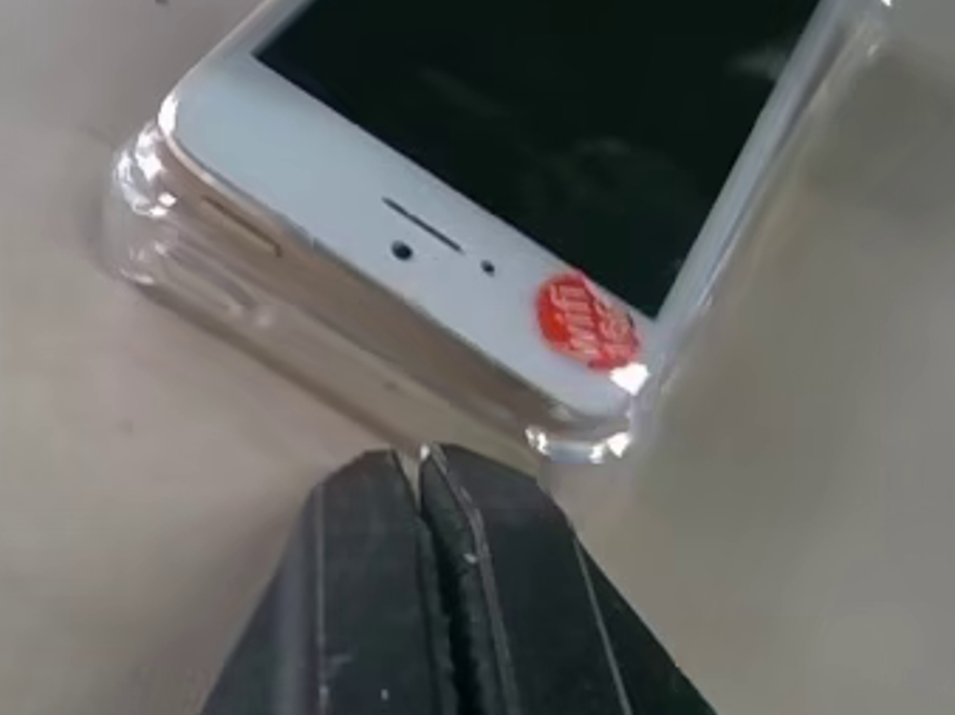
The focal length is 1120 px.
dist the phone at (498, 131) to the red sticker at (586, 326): 0.03 meters
